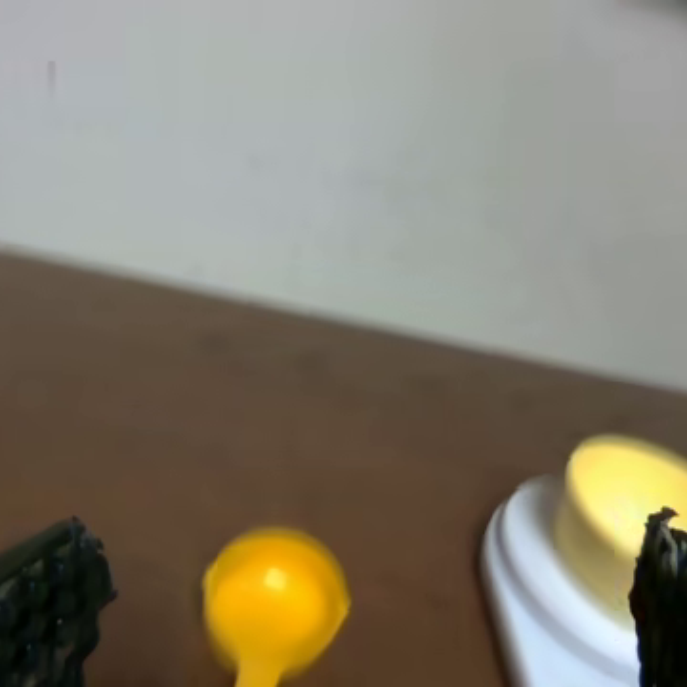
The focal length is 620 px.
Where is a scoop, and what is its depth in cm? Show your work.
Position in the image: (275, 579)
Endpoints: (210, 636), (339, 566)
Size in pixels = √((339 - 210)² + (636 - 566)²) = 147 px
Physical size ≈ 6.7 cm
Depth = focal length · physical size / size in pixels = 620 · 6.7 / 147 = 28.3 cm
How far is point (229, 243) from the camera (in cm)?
59.8
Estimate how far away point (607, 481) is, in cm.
38.6
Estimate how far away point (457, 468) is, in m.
0.473
